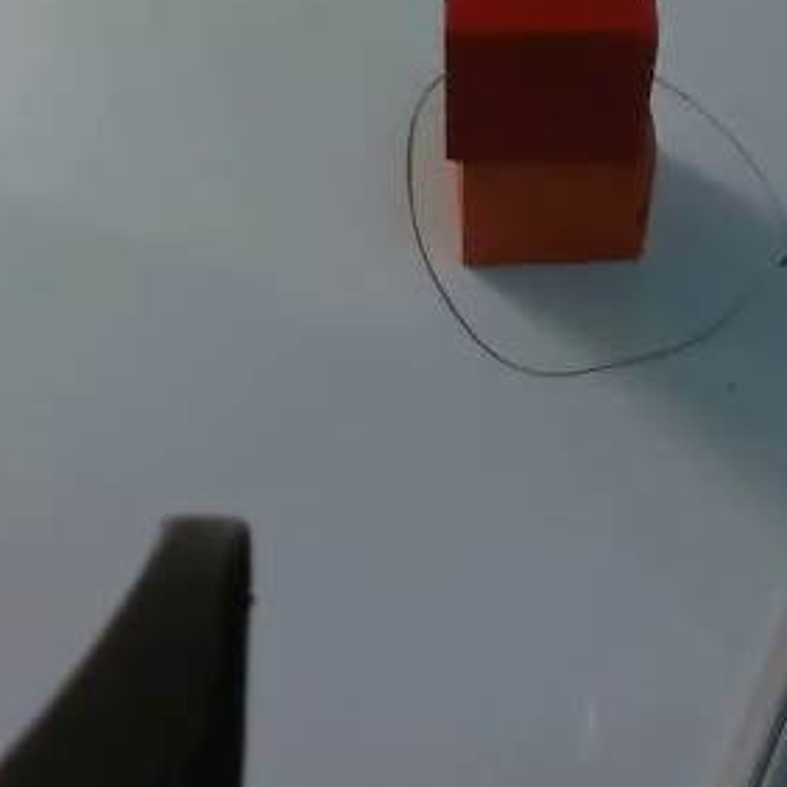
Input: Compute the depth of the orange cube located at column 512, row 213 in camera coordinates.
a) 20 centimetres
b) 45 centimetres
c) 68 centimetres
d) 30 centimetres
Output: b) 45 centimetres
